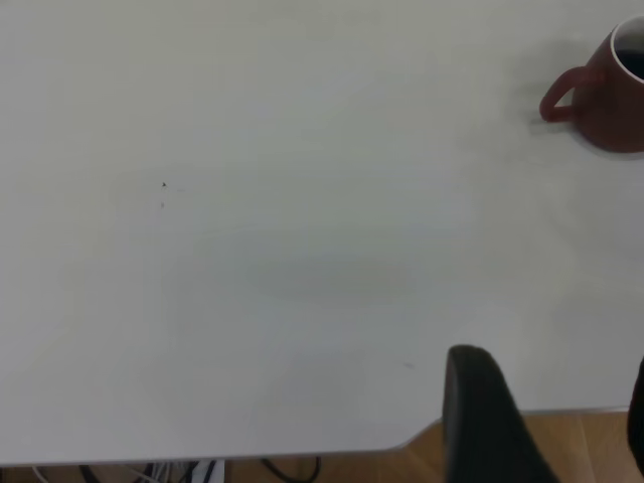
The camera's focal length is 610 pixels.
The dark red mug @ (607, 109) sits 50.6 cm from the camera.
